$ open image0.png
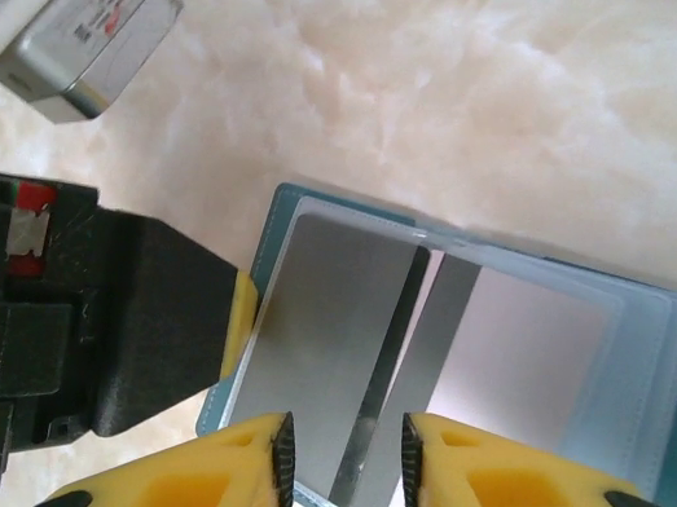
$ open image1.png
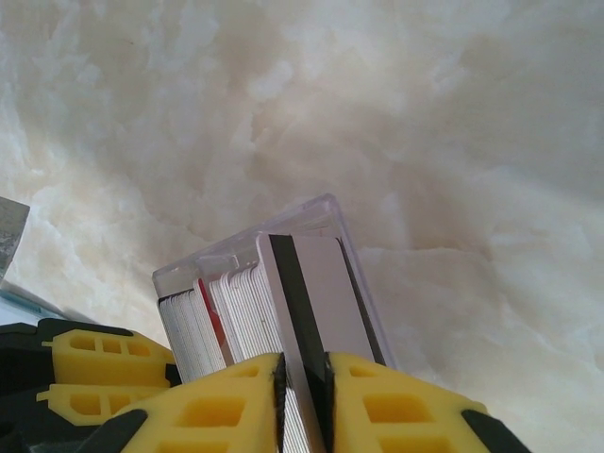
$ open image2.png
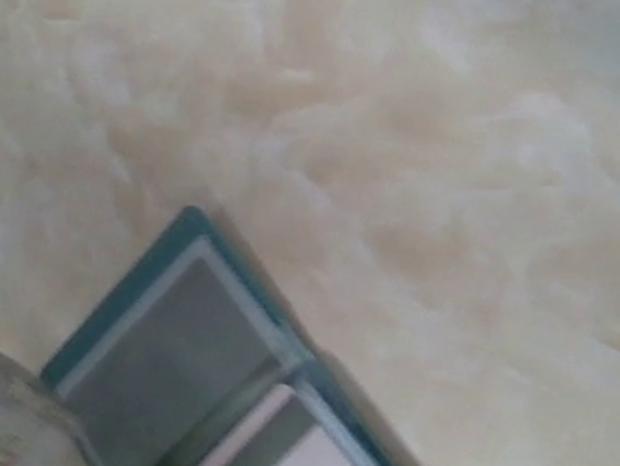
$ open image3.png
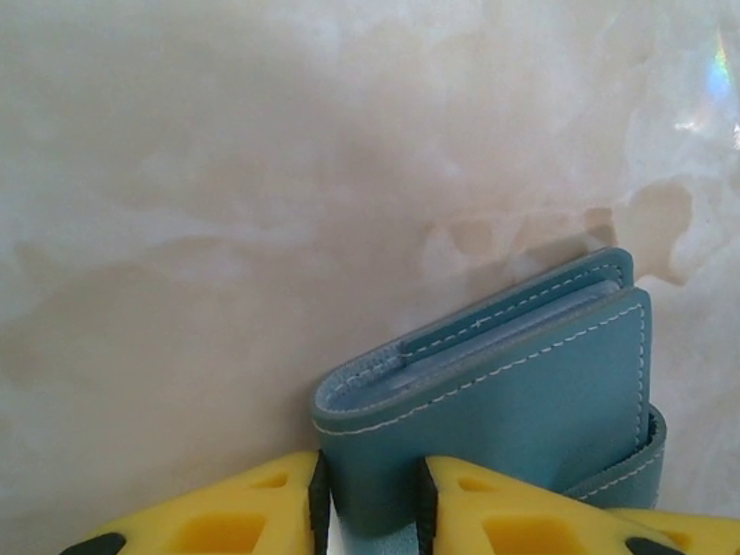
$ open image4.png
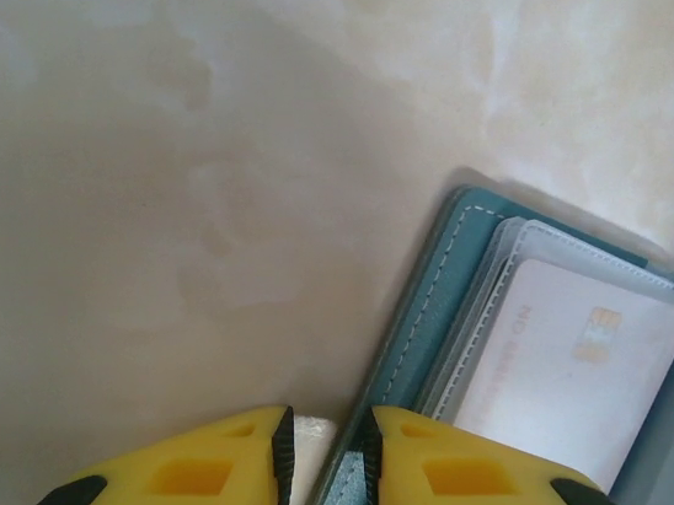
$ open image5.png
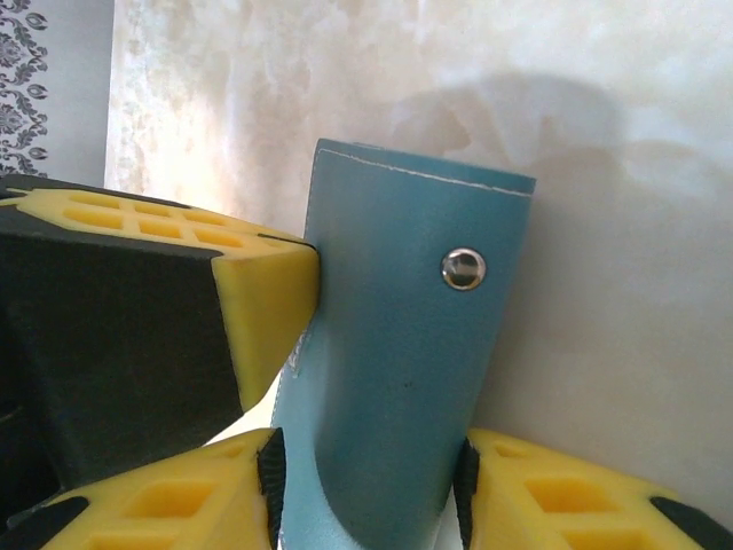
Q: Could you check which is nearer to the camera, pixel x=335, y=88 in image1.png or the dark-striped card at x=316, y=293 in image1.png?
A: dark-striped card at x=316, y=293 in image1.png
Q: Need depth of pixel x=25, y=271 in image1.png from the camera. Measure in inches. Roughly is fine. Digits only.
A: 11
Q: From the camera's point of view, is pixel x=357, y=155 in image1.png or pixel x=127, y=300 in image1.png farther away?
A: pixel x=127, y=300 in image1.png
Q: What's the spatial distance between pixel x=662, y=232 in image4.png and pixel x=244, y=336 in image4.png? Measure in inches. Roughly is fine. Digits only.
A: 4
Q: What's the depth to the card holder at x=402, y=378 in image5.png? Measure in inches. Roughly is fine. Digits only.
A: 3
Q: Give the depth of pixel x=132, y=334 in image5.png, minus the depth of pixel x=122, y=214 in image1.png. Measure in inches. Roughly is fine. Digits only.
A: -6
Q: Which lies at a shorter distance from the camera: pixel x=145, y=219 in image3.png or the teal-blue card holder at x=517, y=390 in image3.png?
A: pixel x=145, y=219 in image3.png
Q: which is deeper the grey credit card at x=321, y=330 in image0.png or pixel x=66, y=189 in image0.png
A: grey credit card at x=321, y=330 in image0.png
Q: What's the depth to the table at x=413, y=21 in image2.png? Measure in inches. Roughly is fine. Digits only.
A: 10
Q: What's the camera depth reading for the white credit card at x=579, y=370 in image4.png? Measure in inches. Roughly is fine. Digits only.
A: 4
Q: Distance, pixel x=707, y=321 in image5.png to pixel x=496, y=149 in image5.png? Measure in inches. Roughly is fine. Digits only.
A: 2
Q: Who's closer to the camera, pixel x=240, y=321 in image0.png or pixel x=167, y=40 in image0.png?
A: pixel x=240, y=321 in image0.png
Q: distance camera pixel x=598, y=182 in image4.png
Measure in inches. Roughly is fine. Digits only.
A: 4
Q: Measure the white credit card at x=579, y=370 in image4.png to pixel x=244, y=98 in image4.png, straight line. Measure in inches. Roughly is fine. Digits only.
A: 3
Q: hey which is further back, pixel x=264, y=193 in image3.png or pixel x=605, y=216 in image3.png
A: pixel x=605, y=216 in image3.png
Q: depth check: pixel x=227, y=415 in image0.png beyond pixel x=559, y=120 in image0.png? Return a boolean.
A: true
